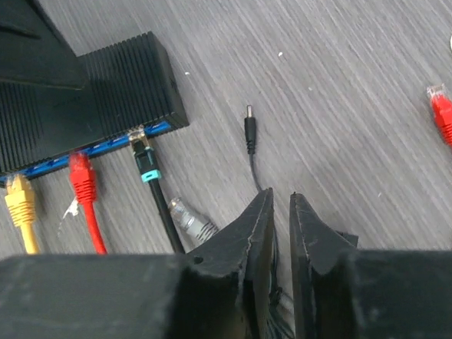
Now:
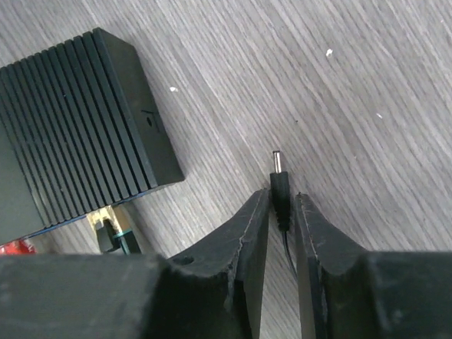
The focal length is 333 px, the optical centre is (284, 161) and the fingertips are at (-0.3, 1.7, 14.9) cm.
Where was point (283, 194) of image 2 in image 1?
[249, 132]
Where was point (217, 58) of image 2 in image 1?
[214, 57]
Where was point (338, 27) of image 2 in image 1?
[286, 40]
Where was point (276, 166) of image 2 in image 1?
[248, 113]
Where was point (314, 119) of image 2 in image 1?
[270, 90]
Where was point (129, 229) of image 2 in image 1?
[152, 149]
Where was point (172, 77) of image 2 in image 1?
[186, 66]
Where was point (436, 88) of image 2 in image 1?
[344, 74]
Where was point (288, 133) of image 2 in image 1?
[255, 98]
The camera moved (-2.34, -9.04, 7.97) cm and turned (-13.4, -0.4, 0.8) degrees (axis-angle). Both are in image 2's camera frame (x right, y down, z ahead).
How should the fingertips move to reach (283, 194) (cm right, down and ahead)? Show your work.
Same point in image 1: (249, 132)
Lens distortion: small
Without the rotation = (249, 132) rotated by (13.4, 0.4, -0.8) degrees = (249, 51)
Parallax in y = 51 - 194 = -143 px
Pixels from centre = 51 - 161 = -110 px
Depth = (focal length * move down - pixels from centre * move ahead) / parallax = (333 * (-9.04) - (-110) * 7.97) / (-143) = (-3010.32 - (-876.7)) / (-143) = -2133.62 / (-143) = 14.9 cm
Right of the camera = (x - centre x) * depth / focal length = (283 - 284) * 14.9 / 333 = 0.0 cm
Down from the camera = (y - centre y) * depth / focal length = (194 - 161) * 14.9 / 333 = 1.5 cm
Offset = (right, down, depth) - fingertips = (0.0, 1.5, 14.9) - (-0.3, 1.7, 14.9) = (0.3, -0.2, 0.0) cm
Between the fingers? yes
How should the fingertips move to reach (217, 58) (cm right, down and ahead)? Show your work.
Same point in image 1: (214, 57)
Lens distortion: small
Without the rotation = (214, 57) rotated by (13.4, 0.4, -0.8) degrees = (207, -36)
Parallax in y = -36 - 58 = -94 px
Pixels from centre = -36 - 161 = -197 px
Depth = (focal length * move down - pixels from centre * move ahead) / parallax = (333 * (-9.04) - (-197) * 7.97) / (-94) = (-3010.32 - (-1570.09)) / (-94) = -1440.23 / (-94) = 15.3 cm
Right of the camera = (x - centre x) * depth / focal length = (217 - 284) * 15.3 / 333 = -3.1 cm
Down from the camera = (y - centre y) * depth / focal length = (58 - 161) * 15.3 / 333 = -4.7 cm
Offset = (right, down, depth) - fingertips = (-3.1, -4.7, 15.3) - (-0.3, 1.7, 14.9) = (-2.8, -6.4, 0.4) cm
Between the fingers? no
